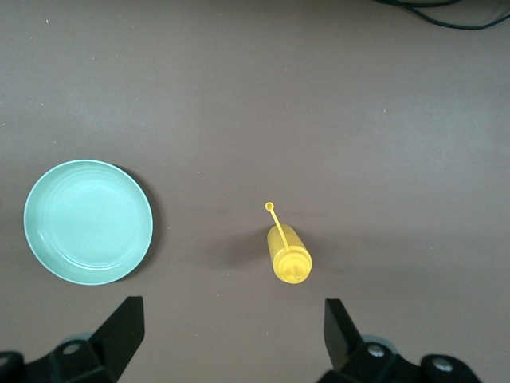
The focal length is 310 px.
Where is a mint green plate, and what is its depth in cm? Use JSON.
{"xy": [89, 215], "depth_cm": 49.6}
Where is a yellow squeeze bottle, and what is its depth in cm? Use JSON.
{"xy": [291, 258], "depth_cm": 36.5}
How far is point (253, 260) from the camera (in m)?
0.514
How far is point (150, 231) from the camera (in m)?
0.483
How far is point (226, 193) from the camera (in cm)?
50.2
